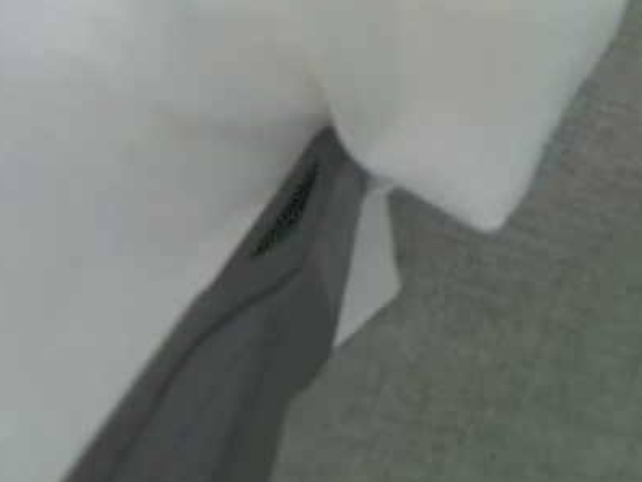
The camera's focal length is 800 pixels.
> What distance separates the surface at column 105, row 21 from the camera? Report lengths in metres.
roughly 0.09 m
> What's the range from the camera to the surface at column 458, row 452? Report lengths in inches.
roughly 4 in
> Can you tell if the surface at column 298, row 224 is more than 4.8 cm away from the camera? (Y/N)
Y
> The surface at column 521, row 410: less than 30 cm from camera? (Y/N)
Y
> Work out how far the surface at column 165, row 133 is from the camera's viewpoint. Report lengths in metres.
roughly 0.10 m
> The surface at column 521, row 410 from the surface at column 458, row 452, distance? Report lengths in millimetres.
roughly 10 mm
